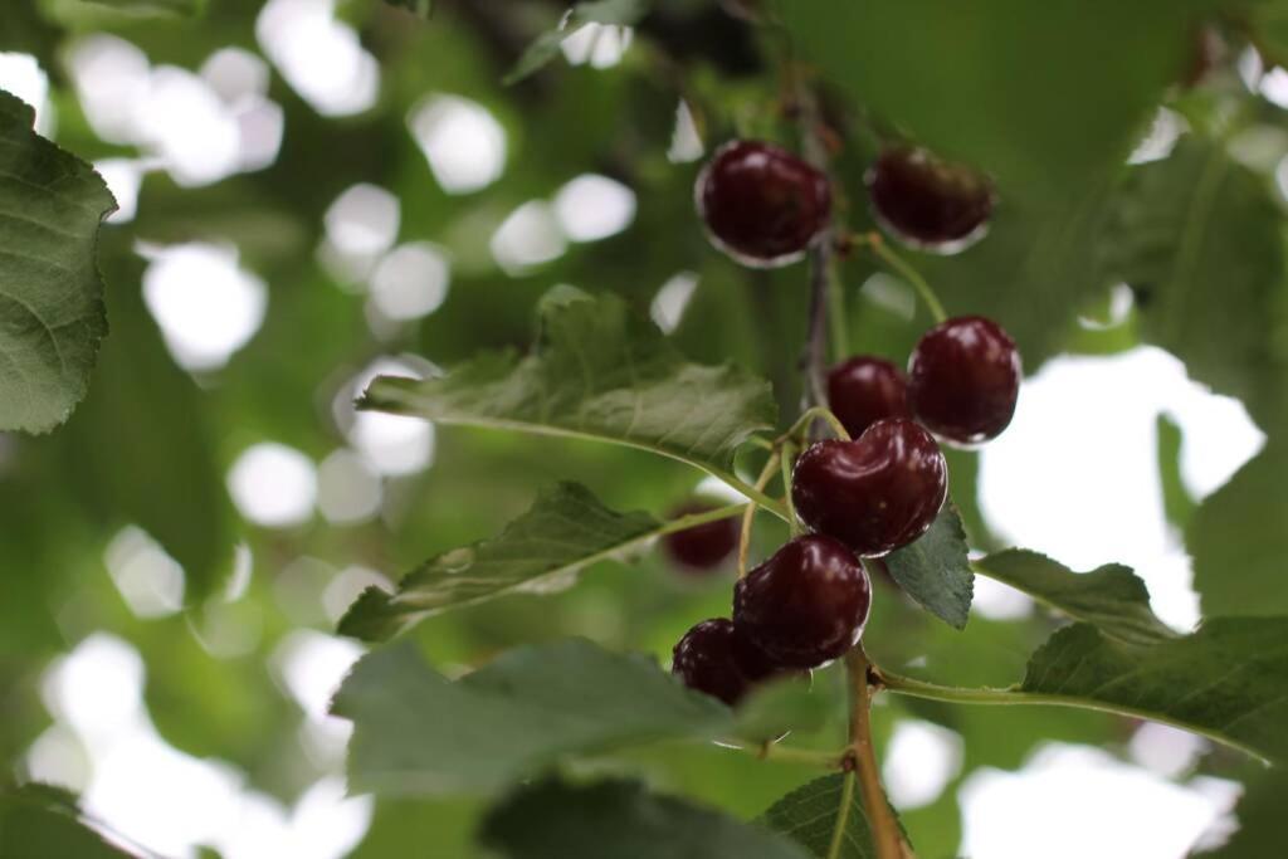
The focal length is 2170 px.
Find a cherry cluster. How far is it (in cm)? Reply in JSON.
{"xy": [868, 408], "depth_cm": 37.2}
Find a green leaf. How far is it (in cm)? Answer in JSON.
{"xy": [596, 389], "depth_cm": 30.3}
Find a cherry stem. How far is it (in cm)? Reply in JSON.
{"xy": [752, 512], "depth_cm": 32.6}
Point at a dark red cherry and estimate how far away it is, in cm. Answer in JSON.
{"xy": [872, 487], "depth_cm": 30.0}
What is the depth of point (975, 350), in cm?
36.0
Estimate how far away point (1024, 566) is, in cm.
32.1
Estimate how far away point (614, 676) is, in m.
0.256
